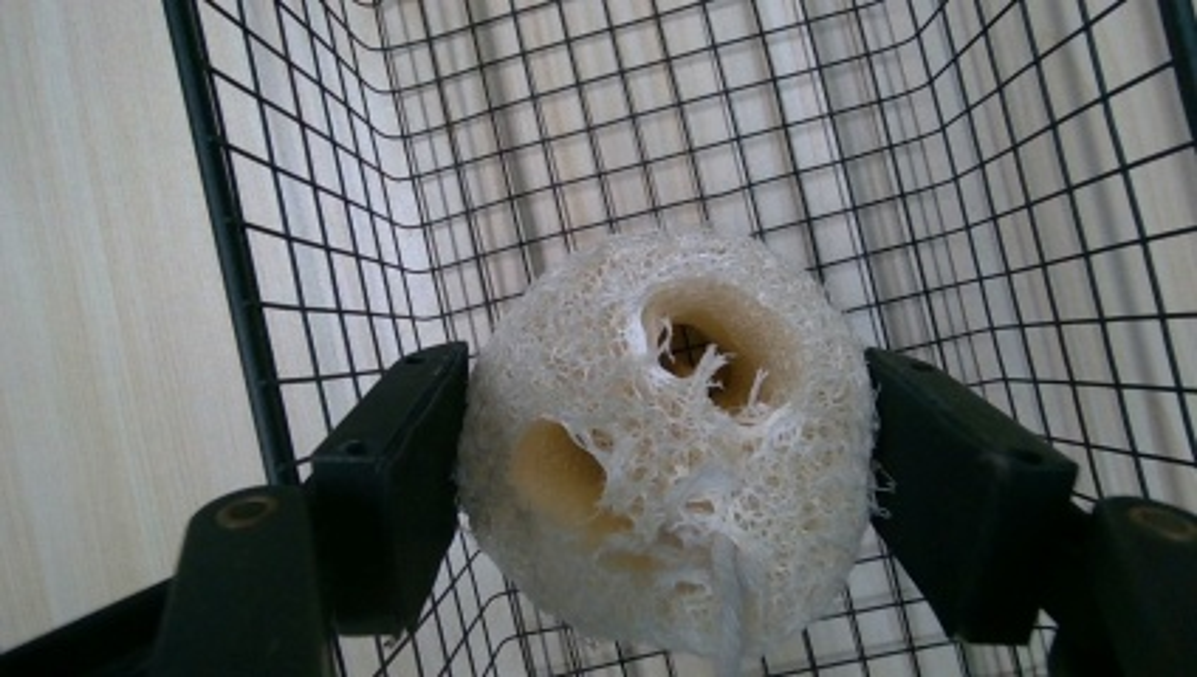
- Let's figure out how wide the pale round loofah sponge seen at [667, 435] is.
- The breadth of the pale round loofah sponge seen at [667, 435] is about 2.2 inches.
